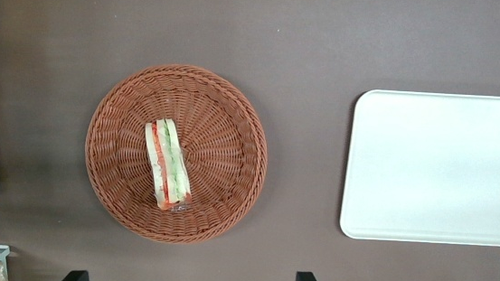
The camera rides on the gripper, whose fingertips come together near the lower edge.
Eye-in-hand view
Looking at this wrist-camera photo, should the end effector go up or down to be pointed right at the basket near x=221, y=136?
up
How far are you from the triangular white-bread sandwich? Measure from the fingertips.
around 39.3 cm
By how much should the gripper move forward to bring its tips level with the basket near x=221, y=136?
around 44.5 cm
